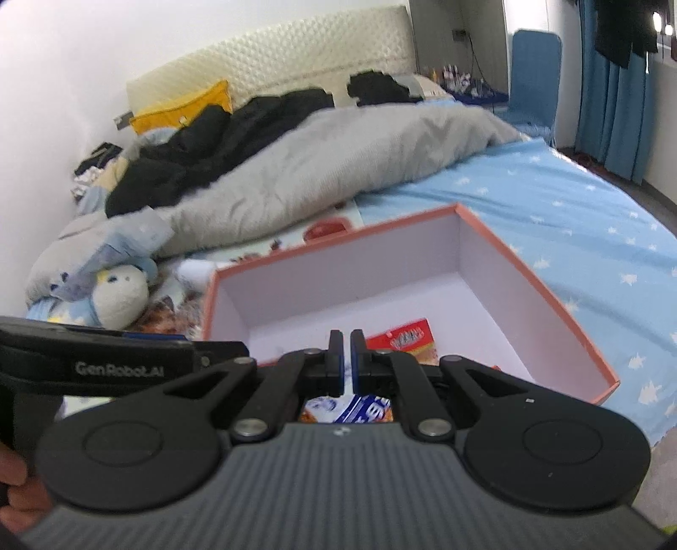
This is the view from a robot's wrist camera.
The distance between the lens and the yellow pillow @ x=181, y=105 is 143.5 centimeters.
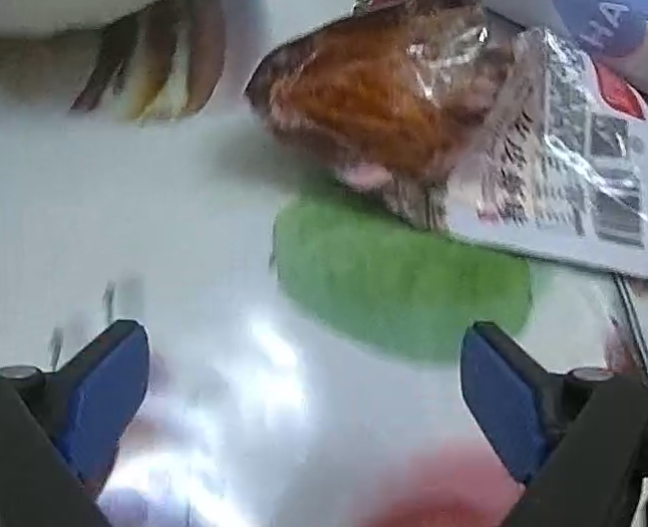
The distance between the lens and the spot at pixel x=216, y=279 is 21.8 centimeters.
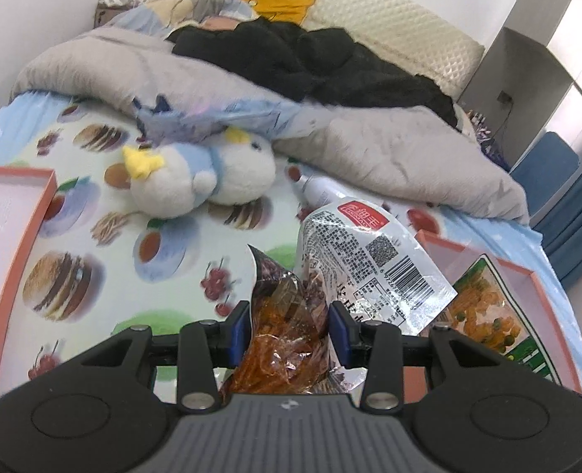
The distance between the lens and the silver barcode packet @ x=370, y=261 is 19.2 centimeters.
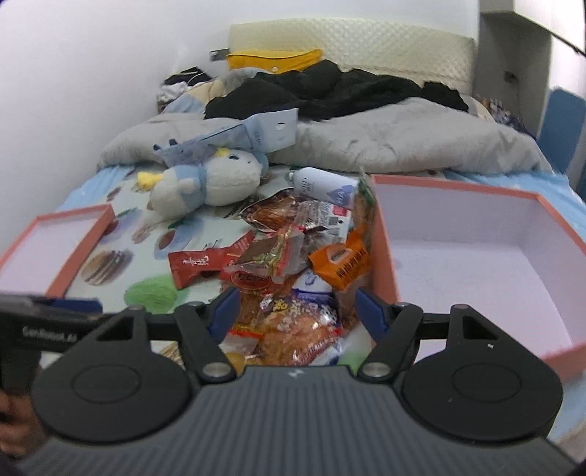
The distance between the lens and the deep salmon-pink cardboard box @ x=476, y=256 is 39.1 centimeters.
